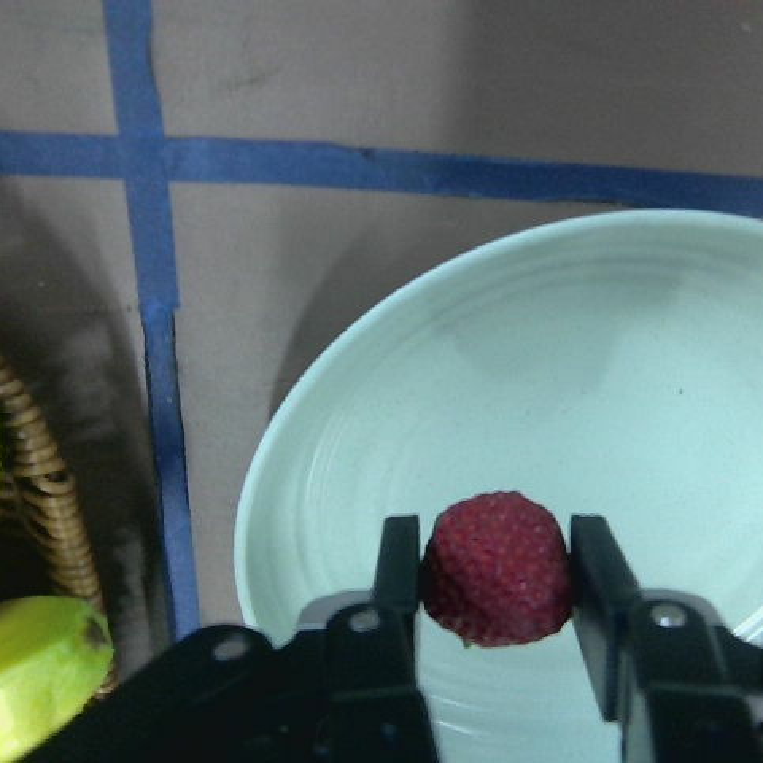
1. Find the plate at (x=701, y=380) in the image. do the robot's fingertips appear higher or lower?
lower
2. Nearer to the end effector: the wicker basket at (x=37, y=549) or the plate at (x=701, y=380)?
the plate
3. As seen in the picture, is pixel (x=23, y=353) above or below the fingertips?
above
